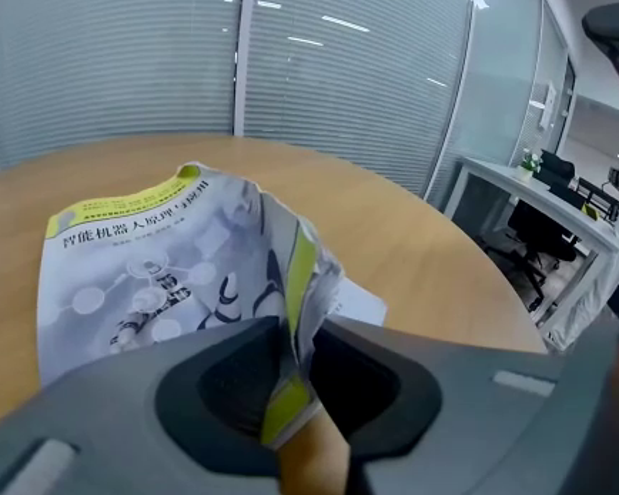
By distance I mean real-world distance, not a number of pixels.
range pixel (487, 233) to pixel (400, 218): 194.0 centimeters
pixel (384, 164) range from camera: 99.6 centimeters
pixel (400, 218) range from camera: 30.2 centimeters
nearer the camera, pixel (317, 44) or pixel (477, 116): pixel (317, 44)
